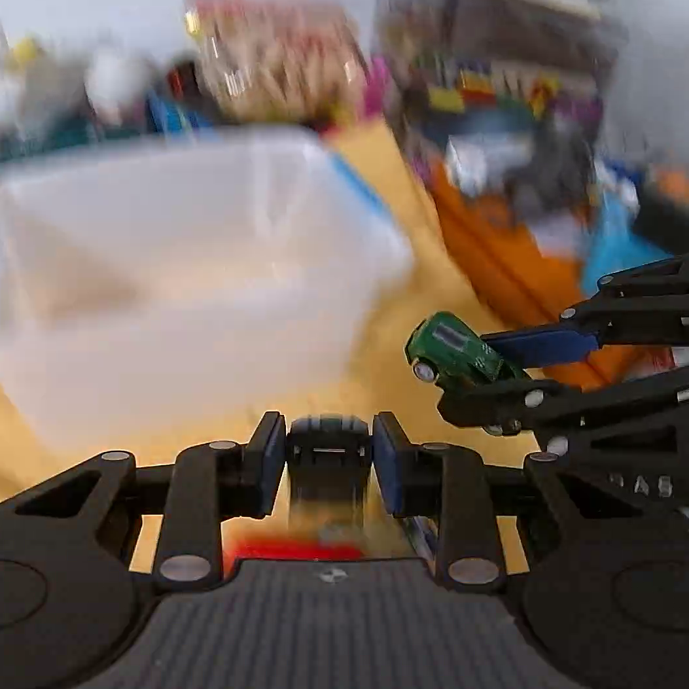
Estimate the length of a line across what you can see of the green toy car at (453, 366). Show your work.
Actual size: about 2.8 cm
Opposite edges: (438, 385), (479, 337)
Apparent size = sqrt((479 - 438)^2 + (385 - 337)^2) = 63 px
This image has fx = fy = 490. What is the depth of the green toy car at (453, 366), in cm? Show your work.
Distance from the camera = focal length * actual size / apparent size = 490 * 2.8 / 63 = 21.8 cm
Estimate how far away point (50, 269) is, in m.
0.358
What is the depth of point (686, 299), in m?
0.158
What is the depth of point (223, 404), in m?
0.331
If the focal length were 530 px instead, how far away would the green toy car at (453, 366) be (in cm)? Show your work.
Distance from the camera = focal length * actual size / apparent size = 530 * 2.8 / 63 = 23.6 cm
